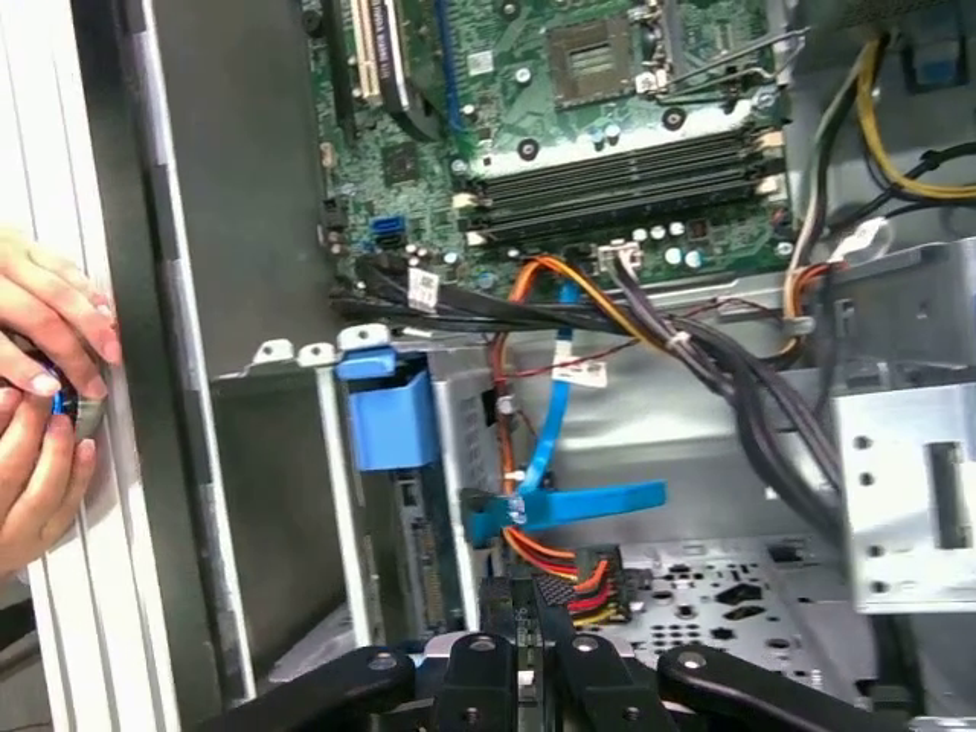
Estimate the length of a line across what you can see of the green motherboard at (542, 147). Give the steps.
Actual span ≈ 24.1 cm
Edges: (321, 147), (781, 147)
Span in pixels = 781 − 321 = 460 px
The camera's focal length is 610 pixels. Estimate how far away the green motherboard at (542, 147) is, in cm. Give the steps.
Distance = focal length × actual span / span in pixels = 610 × 24.1 / 460 = 32.0 cm
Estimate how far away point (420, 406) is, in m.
0.200
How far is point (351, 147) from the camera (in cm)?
34.1
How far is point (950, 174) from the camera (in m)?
0.282
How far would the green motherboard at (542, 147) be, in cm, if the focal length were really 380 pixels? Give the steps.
Distance = focal length × actual span / span in pixels = 380 × 24.1 / 460 = 19.9 cm
